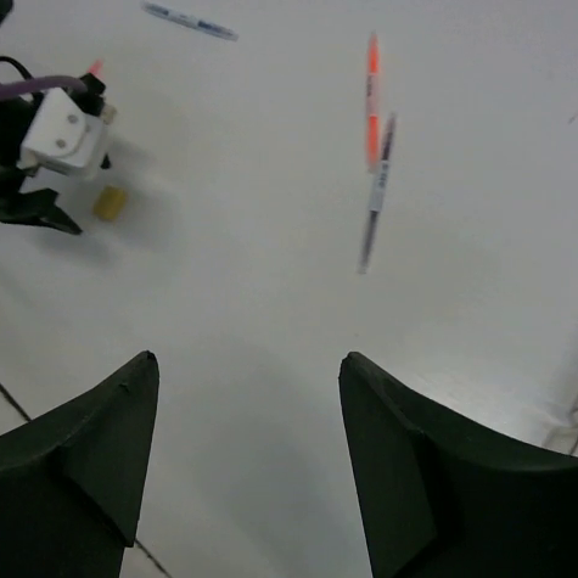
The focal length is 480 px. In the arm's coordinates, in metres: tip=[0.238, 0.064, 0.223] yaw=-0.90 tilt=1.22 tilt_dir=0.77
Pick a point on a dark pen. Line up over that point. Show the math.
Dark pen: pixel (377, 195)
Going straight down, the gripper lands at: (339, 423)
Gap right in the image ~ 0.047 m
Gap up in the image ~ 0.186 m
Image right, in the arm's axes = (cos(yaw), sin(yaw)) = (cos(-0.90), sin(-0.90)) = (0.622, -0.783)
Image up, in the arm's axes = (-sin(yaw), cos(yaw)) = (0.783, 0.622)
Move = gap right * image right + gap up * image up = 0.047 * (0.622, -0.783) + 0.186 * (0.783, 0.622) = (0.175, 0.079) m
Goal = tip + move = (0.238, 0.064) + (0.175, 0.079) = (0.413, 0.143) m
Length of the move = sqrt(0.175**2 + 0.079**2) = 0.192 m
Already lined up (within 0.02 m)? 0.192 >= 0.02, so no
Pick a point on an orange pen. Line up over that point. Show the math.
Orange pen: pixel (372, 99)
Going straight down, the gripper lands at: (339, 423)
Gap right in the image ~ 0.053 m
Gap up in the image ~ 0.285 m
Image right, in the arm's axes = (cos(yaw), sin(yaw)) = (cos(-0.90), sin(-0.90)) = (0.622, -0.783)
Image up, in the arm's axes = (-sin(yaw), cos(yaw)) = (0.783, 0.622)
Move = gap right * image right + gap up * image up = 0.053 * (0.622, -0.783) + 0.285 * (0.783, 0.622) = (0.256, 0.136) m
Goal = tip + move = (0.238, 0.064) + (0.256, 0.136) = (0.494, 0.200) m
Length of the move = sqrt(0.256**2 + 0.136**2) = 0.290 m
Already lined up (within 0.02 m)? 0.290 >= 0.02, so no
